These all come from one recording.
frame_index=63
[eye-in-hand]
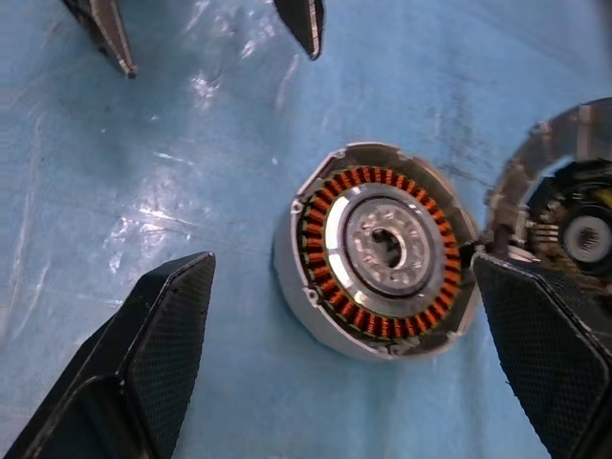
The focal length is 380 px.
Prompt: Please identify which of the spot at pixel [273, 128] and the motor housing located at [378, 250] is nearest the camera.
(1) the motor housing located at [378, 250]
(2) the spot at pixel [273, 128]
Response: 1

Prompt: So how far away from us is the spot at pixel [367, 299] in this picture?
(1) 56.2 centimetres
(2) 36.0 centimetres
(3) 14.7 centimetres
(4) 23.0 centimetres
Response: 3

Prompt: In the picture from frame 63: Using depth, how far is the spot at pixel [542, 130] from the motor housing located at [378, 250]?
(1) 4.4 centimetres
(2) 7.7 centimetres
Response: 2

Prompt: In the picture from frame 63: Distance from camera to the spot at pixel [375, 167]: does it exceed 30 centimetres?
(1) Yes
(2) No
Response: 2

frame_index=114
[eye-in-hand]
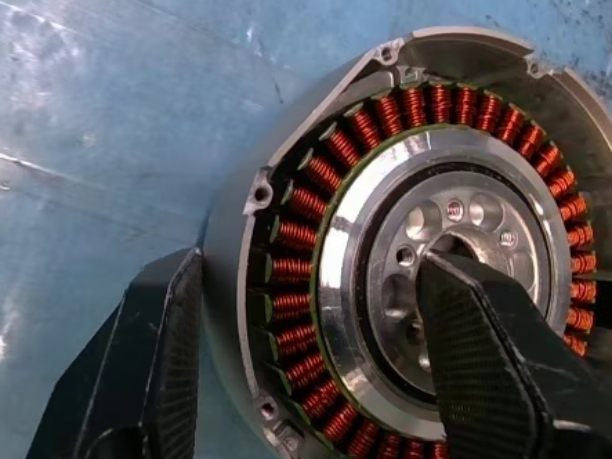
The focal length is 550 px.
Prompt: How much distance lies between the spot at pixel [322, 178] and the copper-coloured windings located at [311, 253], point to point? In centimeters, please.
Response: 1.4 centimetres.

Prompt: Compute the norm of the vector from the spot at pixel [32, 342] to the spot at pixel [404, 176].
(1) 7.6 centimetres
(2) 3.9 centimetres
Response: 1

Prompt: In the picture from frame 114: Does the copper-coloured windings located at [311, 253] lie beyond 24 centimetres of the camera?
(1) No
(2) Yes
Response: 1

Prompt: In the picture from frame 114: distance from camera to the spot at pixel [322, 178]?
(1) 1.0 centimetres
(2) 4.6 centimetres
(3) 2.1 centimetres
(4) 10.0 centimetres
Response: 4

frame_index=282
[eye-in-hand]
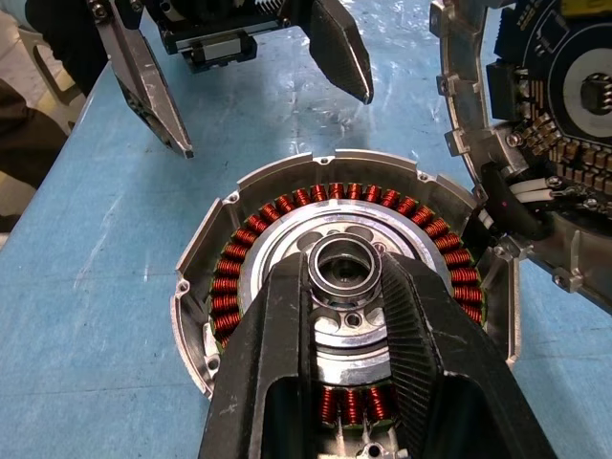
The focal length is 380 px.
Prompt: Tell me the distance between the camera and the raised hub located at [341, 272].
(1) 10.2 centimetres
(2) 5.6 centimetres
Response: 1

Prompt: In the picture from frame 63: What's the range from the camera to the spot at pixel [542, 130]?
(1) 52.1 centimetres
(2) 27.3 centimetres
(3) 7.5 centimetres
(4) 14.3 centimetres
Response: 4

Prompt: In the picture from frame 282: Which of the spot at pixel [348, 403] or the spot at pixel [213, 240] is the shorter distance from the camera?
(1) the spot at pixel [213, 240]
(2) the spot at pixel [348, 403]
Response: 2

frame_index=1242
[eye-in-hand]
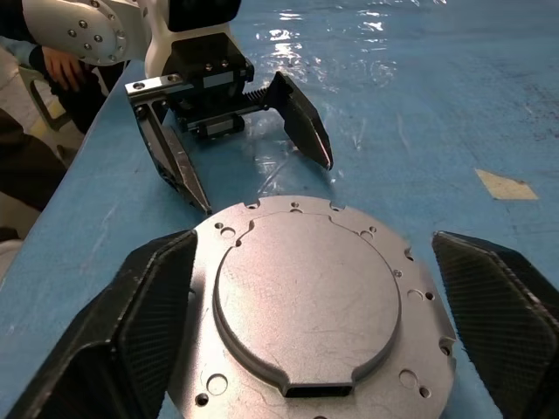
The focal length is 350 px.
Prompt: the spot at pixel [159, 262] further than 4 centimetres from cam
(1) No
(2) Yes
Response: 2

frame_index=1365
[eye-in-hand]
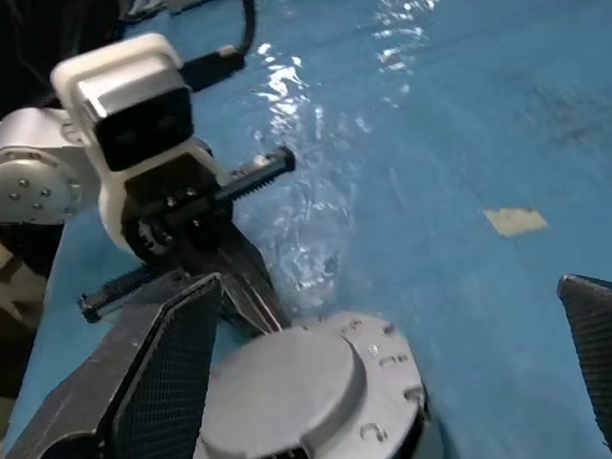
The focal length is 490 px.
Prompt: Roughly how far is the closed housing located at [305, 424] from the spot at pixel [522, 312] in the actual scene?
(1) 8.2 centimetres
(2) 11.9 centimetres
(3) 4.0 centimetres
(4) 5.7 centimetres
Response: 2

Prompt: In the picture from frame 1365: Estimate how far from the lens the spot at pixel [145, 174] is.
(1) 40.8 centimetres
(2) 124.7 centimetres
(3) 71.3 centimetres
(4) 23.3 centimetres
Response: 4

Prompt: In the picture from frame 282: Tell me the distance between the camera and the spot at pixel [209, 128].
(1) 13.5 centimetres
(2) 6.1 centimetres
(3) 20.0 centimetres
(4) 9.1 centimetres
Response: 3

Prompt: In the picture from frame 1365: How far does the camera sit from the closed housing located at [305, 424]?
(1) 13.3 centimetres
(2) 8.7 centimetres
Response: 1

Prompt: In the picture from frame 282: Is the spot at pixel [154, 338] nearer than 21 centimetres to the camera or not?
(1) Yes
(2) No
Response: 1

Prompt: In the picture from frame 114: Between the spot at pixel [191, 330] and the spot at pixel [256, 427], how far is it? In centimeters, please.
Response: 2.1 centimetres.

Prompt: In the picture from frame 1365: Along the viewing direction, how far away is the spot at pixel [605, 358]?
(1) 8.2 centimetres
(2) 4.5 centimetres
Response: 1

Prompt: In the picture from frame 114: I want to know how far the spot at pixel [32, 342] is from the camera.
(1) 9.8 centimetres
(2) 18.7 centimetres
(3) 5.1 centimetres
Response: 1

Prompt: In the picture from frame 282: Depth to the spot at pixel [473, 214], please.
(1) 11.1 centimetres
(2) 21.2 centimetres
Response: 1

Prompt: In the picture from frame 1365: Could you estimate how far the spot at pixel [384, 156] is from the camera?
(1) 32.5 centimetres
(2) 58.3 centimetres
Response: 1

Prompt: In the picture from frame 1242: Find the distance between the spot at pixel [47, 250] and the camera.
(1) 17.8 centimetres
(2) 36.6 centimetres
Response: 1

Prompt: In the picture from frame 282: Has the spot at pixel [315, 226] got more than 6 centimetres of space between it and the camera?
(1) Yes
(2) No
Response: 1

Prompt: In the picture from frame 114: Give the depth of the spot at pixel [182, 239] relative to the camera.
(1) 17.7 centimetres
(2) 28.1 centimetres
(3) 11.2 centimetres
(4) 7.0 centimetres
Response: 3

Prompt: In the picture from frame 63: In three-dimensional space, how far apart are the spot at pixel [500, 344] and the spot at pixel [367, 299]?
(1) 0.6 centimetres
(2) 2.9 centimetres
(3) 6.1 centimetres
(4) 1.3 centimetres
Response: 3

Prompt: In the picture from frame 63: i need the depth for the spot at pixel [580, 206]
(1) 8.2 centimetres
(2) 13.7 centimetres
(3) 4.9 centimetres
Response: 2

